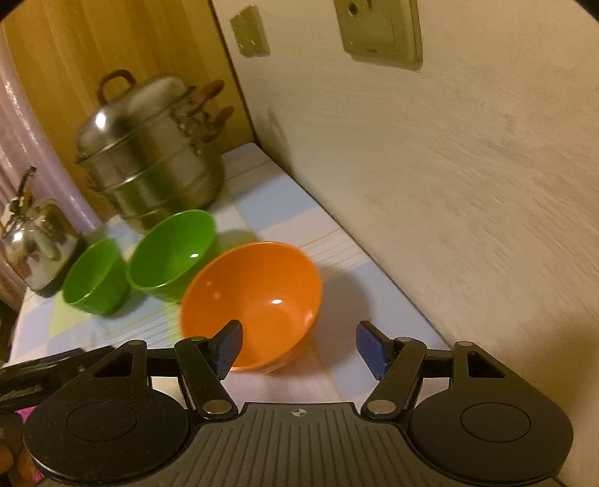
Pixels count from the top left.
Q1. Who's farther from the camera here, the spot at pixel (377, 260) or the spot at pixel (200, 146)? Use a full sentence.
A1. Between the spot at pixel (377, 260) and the spot at pixel (200, 146), the more distant from the lens is the spot at pixel (200, 146).

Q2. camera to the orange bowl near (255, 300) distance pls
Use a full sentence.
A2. The camera is separated from the orange bowl near (255, 300) by 332 mm.

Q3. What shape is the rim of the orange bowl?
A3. Round

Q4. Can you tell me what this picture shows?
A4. A black gripper reaches toward an orange bowl and two green bowls on a checked tabletop, with a metal kettle and a stacked metal pot behind them beside a pale wall.

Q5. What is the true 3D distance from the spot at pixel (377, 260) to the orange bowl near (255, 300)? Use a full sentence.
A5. The 3D distance between the spot at pixel (377, 260) and the orange bowl near (255, 300) comes to 166 mm.

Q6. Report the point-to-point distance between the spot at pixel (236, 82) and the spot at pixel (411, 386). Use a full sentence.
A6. Measured in 3D, the distance from the spot at pixel (236, 82) to the spot at pixel (411, 386) is 745 mm.

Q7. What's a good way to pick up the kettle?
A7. Grip it by its top handle

